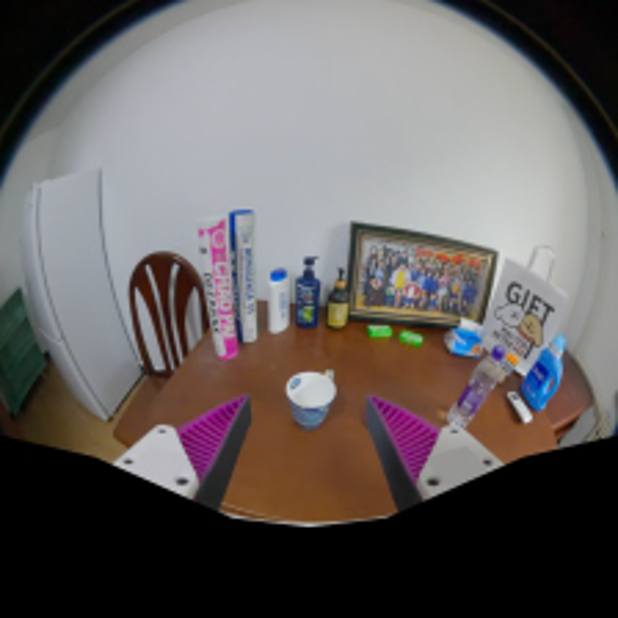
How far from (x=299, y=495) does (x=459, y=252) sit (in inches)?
35.37

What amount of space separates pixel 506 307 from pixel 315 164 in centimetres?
83.8

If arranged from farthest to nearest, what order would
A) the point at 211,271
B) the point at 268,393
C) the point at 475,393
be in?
the point at 268,393 > the point at 211,271 > the point at 475,393

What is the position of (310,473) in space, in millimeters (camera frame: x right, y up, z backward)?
(0, -316, -381)

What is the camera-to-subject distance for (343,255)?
87.0 centimetres

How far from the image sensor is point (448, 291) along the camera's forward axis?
80.8 centimetres

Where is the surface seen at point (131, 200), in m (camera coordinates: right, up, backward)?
(-0.831, 0.498, -0.788)

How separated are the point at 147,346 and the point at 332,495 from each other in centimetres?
132.5

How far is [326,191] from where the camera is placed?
0.767m

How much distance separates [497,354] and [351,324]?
0.544 metres

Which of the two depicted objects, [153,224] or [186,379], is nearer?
[186,379]

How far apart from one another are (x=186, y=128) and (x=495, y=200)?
1.283 meters

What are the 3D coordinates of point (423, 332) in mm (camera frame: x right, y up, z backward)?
(422, -93, -830)

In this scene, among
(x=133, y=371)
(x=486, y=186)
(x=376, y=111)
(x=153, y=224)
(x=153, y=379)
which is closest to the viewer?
(x=376, y=111)

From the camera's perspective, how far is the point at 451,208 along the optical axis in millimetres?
741

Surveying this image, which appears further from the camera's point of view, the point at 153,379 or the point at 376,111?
the point at 153,379

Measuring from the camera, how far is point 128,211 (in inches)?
32.00

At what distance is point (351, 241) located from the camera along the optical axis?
775 mm

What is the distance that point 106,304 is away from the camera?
1.023 metres

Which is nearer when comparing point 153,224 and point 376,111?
point 376,111

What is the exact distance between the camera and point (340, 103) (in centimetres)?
59.8

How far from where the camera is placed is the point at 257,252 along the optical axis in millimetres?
887

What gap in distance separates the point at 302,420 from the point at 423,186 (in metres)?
0.834
